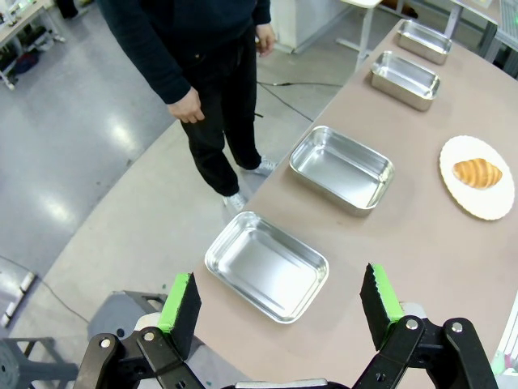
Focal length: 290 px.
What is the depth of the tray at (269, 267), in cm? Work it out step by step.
Physical size ~ 12.9 cm
Opposite edges: (244, 297), (288, 235)
Size in the image = sqrt((288 - 244)**2 + (297 - 235)**2) = 76 px
Distance = focal length * physical size / size in the image = 290 * 12.9 / 76 = 49.2 cm
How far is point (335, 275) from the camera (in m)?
0.496
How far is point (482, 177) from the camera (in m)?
0.512
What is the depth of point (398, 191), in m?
0.557
